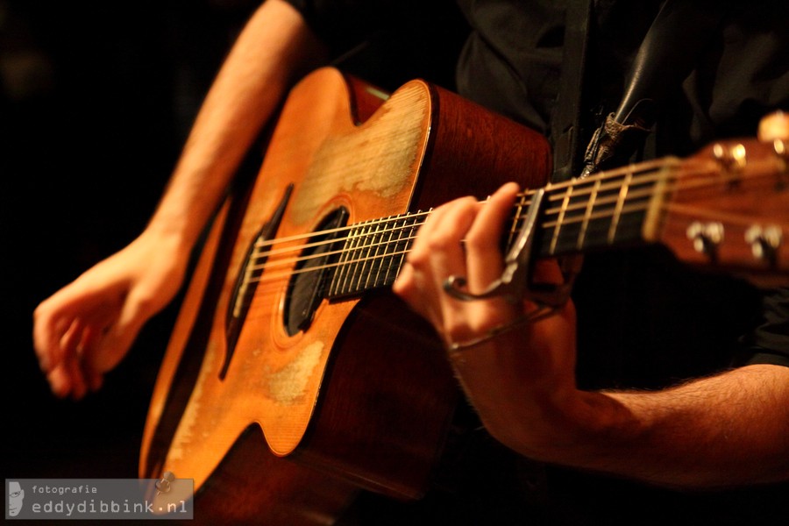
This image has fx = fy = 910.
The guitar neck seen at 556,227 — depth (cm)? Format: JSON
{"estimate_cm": 98.0}
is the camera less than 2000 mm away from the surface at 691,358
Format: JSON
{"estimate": true}
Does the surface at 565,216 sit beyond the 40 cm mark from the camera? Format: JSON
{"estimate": true}
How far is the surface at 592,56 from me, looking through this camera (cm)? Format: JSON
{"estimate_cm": 131.7}
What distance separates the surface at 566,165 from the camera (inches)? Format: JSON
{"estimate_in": 50.4}
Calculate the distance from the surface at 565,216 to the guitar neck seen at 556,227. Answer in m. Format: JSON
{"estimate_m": 0.015}
